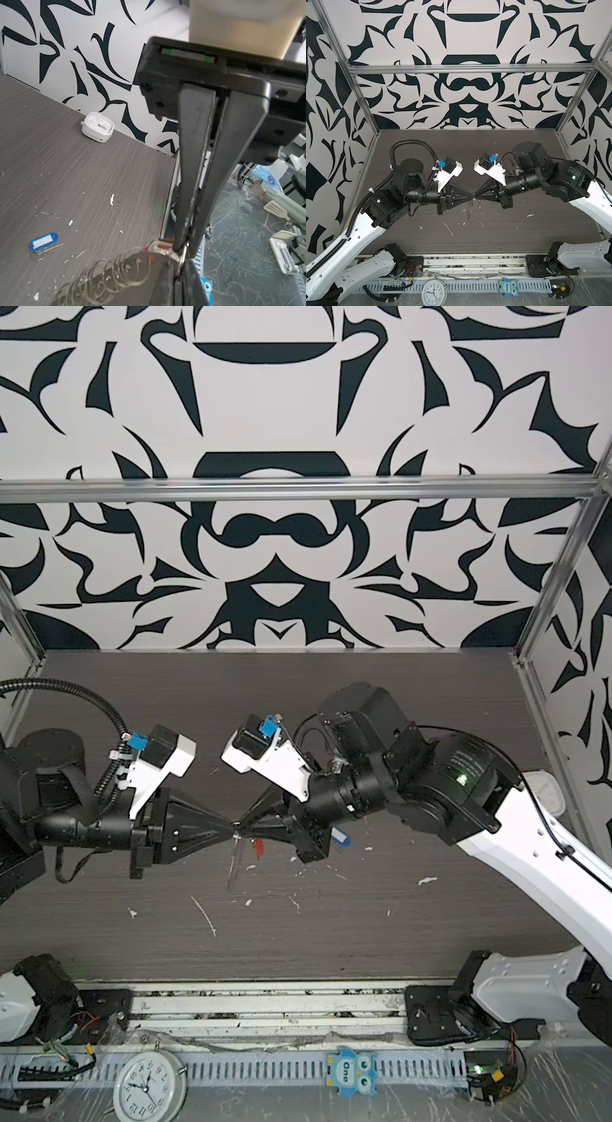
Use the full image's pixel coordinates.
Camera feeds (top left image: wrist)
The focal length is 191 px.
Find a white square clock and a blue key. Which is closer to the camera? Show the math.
White square clock: at (98, 127), depth ~ 63.0 cm
Blue key: at (44, 241), depth ~ 38.2 cm
Depths: 38.2 < 63.0
Answer: blue key
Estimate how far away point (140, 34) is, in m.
0.60
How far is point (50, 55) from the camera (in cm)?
66.8
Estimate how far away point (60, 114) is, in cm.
65.1
